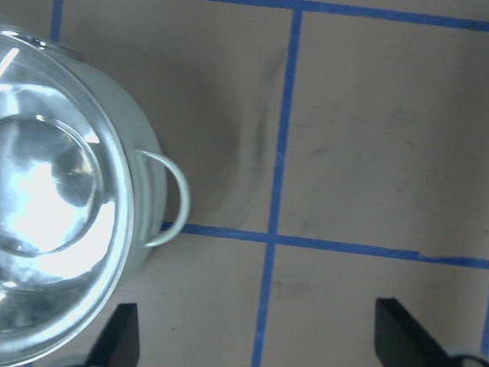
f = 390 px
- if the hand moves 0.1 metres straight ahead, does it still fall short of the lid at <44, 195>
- Yes.
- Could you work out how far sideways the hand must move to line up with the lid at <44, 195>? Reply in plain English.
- About 0.177 metres left, I think.
